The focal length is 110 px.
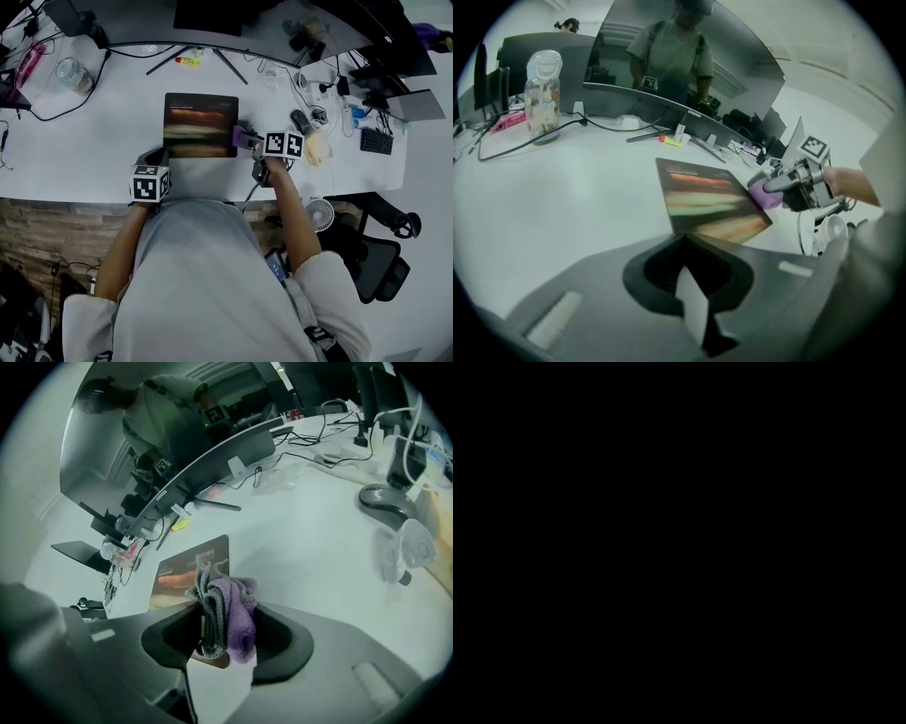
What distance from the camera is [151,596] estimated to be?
239 millimetres

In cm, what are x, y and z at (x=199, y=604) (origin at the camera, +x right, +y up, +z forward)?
(-2.5, -5.8, 9.3)

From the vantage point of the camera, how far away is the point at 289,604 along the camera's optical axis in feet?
0.312

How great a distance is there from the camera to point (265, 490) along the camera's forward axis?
20.6 cm

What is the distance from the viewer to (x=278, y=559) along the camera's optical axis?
0.127 m

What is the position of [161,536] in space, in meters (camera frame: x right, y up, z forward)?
(-0.258, 0.024, 0.398)

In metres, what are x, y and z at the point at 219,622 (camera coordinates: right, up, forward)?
(-0.006, -0.067, 0.079)

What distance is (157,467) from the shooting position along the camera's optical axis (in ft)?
0.625

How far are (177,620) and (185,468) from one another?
260 millimetres

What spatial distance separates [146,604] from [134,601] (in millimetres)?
125

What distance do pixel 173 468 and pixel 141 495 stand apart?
12.8 cm

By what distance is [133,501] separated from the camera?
0.819ft

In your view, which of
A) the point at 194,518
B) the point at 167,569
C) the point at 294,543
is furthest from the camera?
the point at 194,518

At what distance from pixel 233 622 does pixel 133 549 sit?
87.9 cm

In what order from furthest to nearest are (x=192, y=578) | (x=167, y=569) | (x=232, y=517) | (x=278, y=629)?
(x=167, y=569), (x=232, y=517), (x=192, y=578), (x=278, y=629)

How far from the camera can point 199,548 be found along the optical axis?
0.732 ft

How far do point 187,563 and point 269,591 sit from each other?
165 mm

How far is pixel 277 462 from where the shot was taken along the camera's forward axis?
0.231 meters

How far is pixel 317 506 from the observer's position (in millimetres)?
128

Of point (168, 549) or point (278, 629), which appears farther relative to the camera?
point (168, 549)

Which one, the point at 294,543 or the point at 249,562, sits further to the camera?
the point at 249,562

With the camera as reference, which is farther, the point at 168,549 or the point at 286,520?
the point at 168,549

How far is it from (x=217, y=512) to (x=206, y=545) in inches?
3.73
